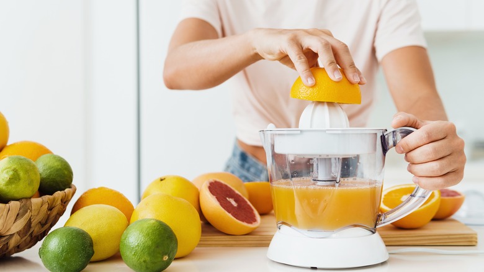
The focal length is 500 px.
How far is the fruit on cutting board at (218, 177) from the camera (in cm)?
107.3
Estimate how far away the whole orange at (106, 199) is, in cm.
89.8
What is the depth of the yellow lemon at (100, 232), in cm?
76.7
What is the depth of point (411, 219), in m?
0.979
